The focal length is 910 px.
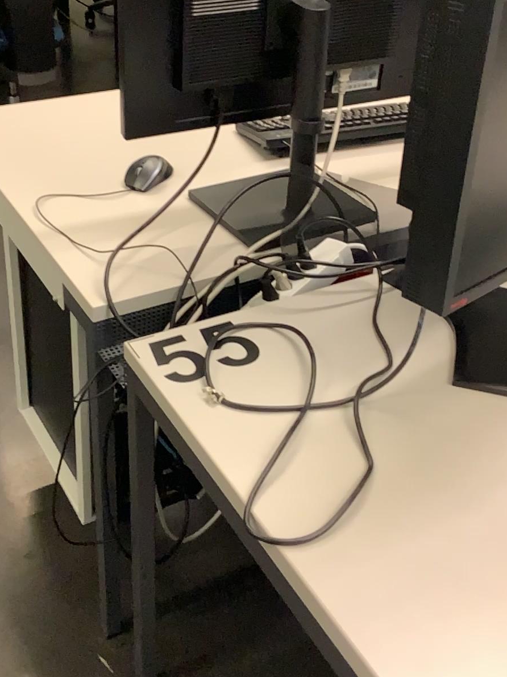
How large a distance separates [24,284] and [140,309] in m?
0.47

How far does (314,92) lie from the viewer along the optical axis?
1385 mm

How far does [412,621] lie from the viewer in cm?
87

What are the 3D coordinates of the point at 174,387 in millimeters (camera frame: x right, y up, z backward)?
(-100, -60, -1141)

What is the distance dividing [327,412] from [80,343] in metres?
0.55

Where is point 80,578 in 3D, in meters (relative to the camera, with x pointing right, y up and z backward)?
(-0.34, -0.47, -1.80)

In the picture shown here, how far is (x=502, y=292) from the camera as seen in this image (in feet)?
4.36

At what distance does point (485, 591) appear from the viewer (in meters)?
0.91

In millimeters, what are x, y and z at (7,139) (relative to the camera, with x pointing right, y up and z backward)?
(-476, 385, -1721)

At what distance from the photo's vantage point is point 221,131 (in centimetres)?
183

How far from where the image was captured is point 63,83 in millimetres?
3208

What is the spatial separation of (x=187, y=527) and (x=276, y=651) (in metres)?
0.29

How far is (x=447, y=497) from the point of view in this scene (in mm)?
1013

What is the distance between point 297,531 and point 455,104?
1.53 feet

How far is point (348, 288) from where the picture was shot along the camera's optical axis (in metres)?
1.36

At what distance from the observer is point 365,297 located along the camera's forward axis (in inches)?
52.6

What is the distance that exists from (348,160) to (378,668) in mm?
1117
